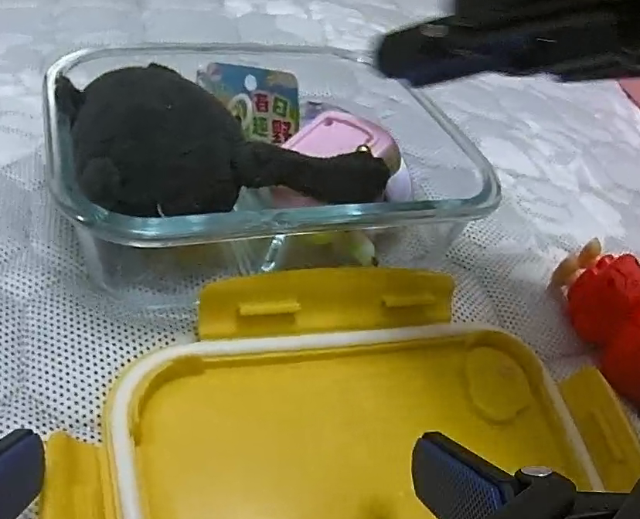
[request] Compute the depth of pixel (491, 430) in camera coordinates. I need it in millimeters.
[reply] approximately 223 mm
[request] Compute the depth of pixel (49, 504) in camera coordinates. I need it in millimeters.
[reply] approximately 139 mm
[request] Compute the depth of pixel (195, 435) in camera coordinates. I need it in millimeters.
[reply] approximately 187 mm
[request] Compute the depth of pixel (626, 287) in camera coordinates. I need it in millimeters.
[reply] approximately 257 mm
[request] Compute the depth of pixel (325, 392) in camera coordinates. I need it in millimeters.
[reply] approximately 214 mm
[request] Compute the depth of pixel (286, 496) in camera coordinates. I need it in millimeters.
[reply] approximately 181 mm
